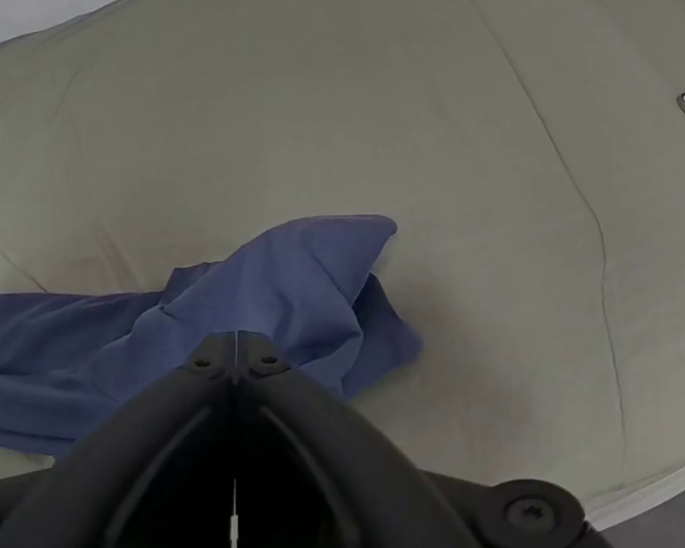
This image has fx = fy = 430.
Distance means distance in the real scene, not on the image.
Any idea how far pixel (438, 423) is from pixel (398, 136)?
Roughly 249 millimetres.
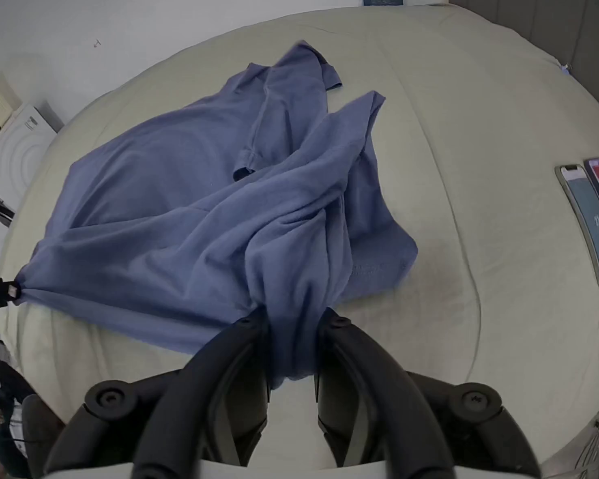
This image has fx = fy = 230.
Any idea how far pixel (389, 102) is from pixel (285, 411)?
Roughly 308 millimetres.
